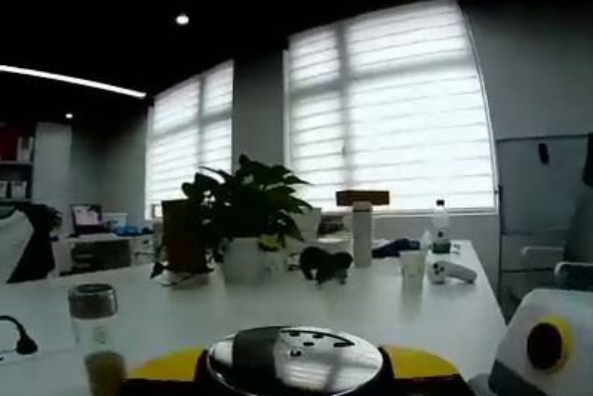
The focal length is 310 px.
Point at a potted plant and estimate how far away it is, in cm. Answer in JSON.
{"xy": [245, 208], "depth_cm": 87.9}
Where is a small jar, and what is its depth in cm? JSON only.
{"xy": [94, 301], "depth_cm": 24.7}
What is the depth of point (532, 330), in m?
0.11
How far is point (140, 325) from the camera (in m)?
0.49
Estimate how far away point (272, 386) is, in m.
0.08
